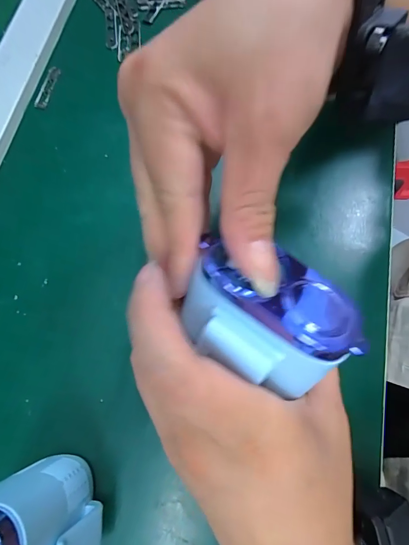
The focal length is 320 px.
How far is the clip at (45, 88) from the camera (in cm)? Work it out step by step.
Opposite edges: (56, 67), (38, 108)
True size ≈ 3.8 cm
Apparent size = √((56 − 38)² + (108 − 67)²) = 45 px
Distance = focal length × true size ÷ apparent size = 320 × 3.8 ÷ 45 = 27.0 cm
